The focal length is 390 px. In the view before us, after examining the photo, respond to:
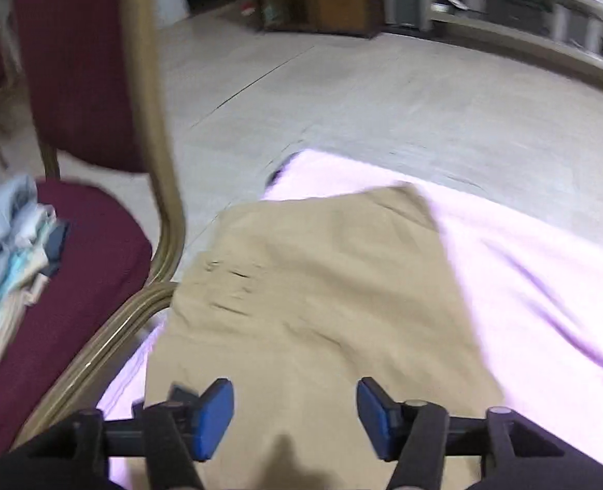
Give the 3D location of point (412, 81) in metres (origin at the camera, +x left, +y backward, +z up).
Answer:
(-0.473, -1.512, 0.717)

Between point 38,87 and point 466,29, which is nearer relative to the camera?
point 38,87

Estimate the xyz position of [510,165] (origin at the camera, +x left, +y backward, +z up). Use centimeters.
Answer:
(-68.0, -111.8, 28.1)

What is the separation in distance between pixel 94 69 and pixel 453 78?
1574 millimetres

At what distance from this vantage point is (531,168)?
1.097 m

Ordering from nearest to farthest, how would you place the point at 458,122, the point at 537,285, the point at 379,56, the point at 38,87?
the point at 537,285 < the point at 38,87 < the point at 458,122 < the point at 379,56

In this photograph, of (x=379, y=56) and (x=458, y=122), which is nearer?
(x=458, y=122)

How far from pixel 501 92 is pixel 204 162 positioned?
126.0 cm

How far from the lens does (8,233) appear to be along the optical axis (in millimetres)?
314

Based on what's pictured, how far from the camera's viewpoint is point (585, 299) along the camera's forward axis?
31.0 cm

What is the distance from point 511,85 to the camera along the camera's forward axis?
1.460 metres

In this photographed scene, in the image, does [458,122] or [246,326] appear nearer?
[246,326]

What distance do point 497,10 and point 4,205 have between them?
2216 millimetres

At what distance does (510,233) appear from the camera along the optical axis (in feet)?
1.246

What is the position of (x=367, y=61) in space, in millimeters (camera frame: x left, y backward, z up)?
(-312, -1681, 882)

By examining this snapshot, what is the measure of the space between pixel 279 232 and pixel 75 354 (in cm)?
25.2

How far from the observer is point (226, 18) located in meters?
2.615

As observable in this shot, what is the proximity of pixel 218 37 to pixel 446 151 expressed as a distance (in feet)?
6.072

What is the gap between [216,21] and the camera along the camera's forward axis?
2618 mm

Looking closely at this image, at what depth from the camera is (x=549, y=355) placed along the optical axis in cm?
28.5

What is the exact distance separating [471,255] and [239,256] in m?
0.240

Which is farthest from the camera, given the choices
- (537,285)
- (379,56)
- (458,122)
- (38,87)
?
(379,56)

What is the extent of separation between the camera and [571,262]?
1.121ft
